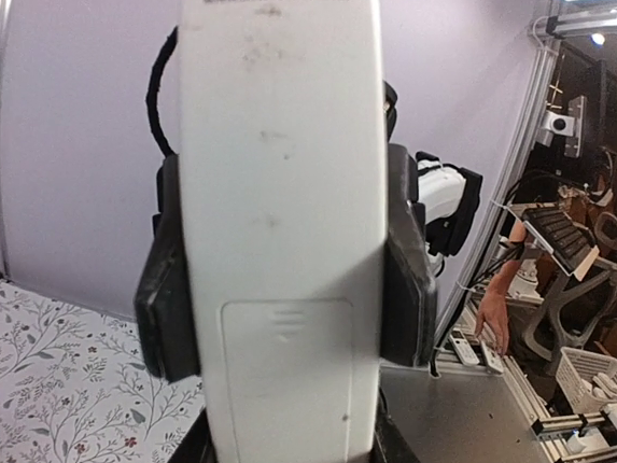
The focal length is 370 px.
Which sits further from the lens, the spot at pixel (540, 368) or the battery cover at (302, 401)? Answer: spot at pixel (540, 368)
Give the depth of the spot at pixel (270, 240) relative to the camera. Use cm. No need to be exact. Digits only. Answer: 6
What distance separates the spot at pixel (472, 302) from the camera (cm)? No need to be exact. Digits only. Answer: 109
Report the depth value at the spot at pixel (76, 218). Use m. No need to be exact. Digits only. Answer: 0.64
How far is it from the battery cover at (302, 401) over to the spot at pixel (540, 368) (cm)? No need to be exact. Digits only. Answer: 192
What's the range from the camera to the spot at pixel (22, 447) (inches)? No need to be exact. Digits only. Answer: 13
